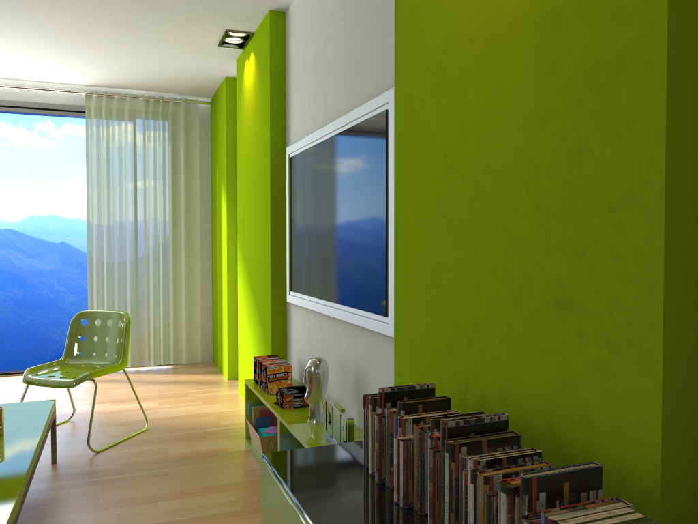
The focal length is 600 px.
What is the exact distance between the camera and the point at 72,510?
271 centimetres

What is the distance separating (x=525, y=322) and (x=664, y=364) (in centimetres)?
38

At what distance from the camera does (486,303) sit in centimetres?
157

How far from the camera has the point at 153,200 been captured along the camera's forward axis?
575 centimetres

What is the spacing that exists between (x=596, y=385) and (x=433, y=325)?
0.67 metres

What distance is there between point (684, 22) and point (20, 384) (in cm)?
551

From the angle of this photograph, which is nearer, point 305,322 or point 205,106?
point 305,322

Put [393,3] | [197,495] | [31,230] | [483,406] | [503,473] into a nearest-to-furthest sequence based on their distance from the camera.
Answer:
[503,473] → [483,406] → [393,3] → [197,495] → [31,230]

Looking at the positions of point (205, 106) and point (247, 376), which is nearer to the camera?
point (247, 376)

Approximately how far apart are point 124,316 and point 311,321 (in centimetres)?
134

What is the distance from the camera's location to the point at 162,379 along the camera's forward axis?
533 cm

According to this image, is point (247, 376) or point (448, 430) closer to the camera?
point (448, 430)

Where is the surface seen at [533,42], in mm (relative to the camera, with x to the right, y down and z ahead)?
(422, -502, 1384)

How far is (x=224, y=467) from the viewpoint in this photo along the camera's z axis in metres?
3.24

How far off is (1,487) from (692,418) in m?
2.15

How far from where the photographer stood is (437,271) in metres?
1.81

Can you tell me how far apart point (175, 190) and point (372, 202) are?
385 centimetres

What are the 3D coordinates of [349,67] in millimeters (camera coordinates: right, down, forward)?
(2, -886, 2752)

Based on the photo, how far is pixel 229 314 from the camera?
5284mm

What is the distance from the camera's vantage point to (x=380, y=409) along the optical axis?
1.57 metres

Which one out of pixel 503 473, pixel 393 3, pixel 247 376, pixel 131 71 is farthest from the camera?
pixel 131 71

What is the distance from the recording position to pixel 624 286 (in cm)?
114

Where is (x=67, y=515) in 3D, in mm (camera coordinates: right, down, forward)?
(-1239, 1116, 2664)
